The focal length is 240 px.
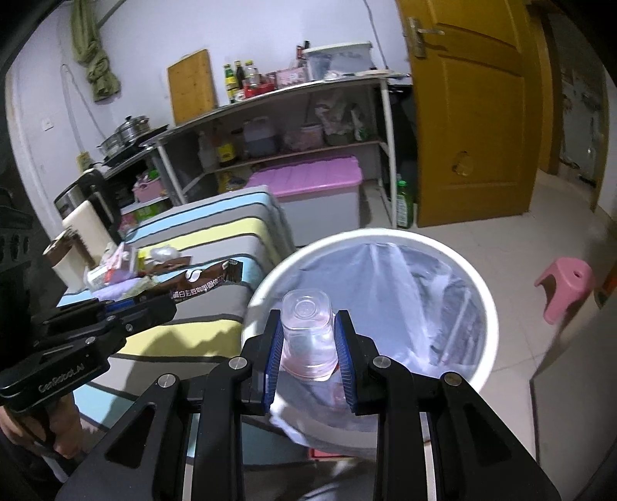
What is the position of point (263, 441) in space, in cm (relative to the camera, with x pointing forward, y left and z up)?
(19.7, 4.6, -19.7)

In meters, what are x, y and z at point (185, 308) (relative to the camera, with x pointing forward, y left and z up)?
(0.261, 0.148, -0.061)

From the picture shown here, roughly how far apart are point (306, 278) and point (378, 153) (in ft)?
3.92

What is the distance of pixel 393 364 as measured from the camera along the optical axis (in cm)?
7.5

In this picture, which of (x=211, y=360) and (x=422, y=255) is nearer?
(x=211, y=360)

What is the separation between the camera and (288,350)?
5.21 inches

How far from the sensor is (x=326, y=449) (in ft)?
0.44

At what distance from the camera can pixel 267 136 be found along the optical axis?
109.6 centimetres

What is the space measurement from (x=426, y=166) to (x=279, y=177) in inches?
26.08

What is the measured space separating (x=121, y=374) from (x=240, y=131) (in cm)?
126.9

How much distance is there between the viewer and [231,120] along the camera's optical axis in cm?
109.5

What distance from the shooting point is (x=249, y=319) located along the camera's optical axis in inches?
8.79

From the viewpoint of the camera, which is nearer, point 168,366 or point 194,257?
point 168,366

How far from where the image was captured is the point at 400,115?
0.95 metres

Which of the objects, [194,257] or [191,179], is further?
[191,179]

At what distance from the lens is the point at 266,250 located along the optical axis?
0.37m

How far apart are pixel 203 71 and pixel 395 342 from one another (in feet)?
4.97

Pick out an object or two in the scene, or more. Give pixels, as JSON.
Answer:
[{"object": "small clear plastic cup", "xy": [307, 328]}]
